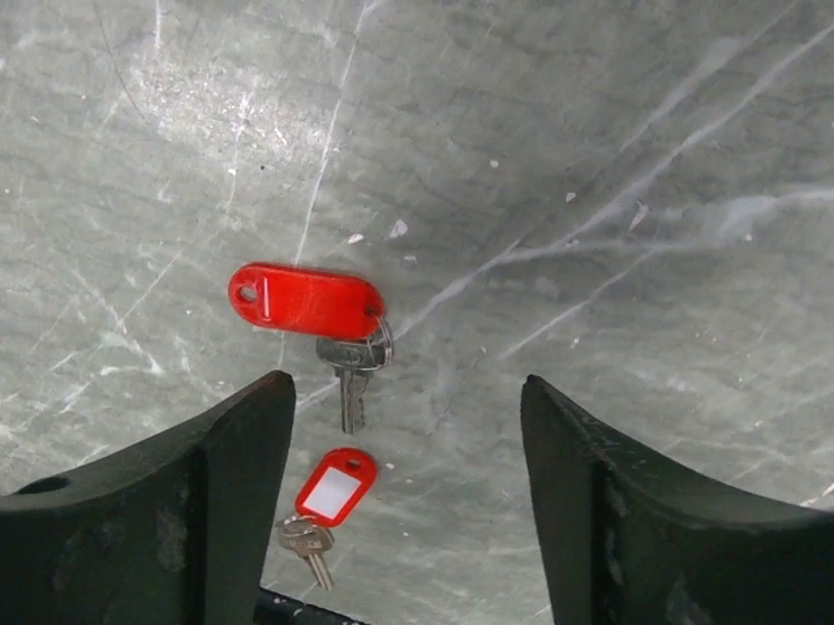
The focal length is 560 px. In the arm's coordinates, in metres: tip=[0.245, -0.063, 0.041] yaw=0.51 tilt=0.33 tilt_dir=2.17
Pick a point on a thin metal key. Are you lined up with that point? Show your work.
Thin metal key: pixel (355, 357)
Going straight down, the gripper lands at: (413, 311)
Error right in the picture ~ -0.019 m
Error up in the picture ~ -0.018 m
Picture right, in the arm's axes = (cos(yaw), sin(yaw)) = (cos(0.51), sin(0.51)) = (0.873, 0.488)
Picture up, in the arm's axes = (-sin(yaw), cos(yaw)) = (-0.488, 0.873)
Move = error right * picture right + error up * picture up = -0.019 * (0.873, 0.488) + (-0.018) * (-0.488, 0.873) = (-0.008, -0.025) m
Goal = tip + move = (0.245, -0.063) + (-0.008, -0.025) = (0.237, -0.088) m
Length of the move = sqrt((-0.008)**2 + (-0.025)**2) = 0.026 m
Lined up (within 0.02 m)? 0.026 >= 0.02, so no
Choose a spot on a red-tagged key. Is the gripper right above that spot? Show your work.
Red-tagged key: pixel (301, 300)
Going straight down, the gripper lands at: (413, 311)
Error right in the picture ~ -0.034 m
Error up in the picture ~ 0.005 m
Picture right, in the arm's axes = (cos(yaw), sin(yaw)) = (cos(0.51), sin(0.51)) = (0.873, 0.488)
Picture up, in the arm's axes = (-sin(yaw), cos(yaw)) = (-0.488, 0.873)
Move = error right * picture right + error up * picture up = -0.034 * (0.873, 0.488) + 0.005 * (-0.488, 0.873) = (-0.032, -0.012) m
Goal = tip + move = (0.245, -0.063) + (-0.032, -0.012) = (0.213, -0.075) m
Length of the move = sqrt((-0.032)**2 + (-0.012)**2) = 0.034 m
Lined up (within 0.02 m)? 0.034 >= 0.02, so no
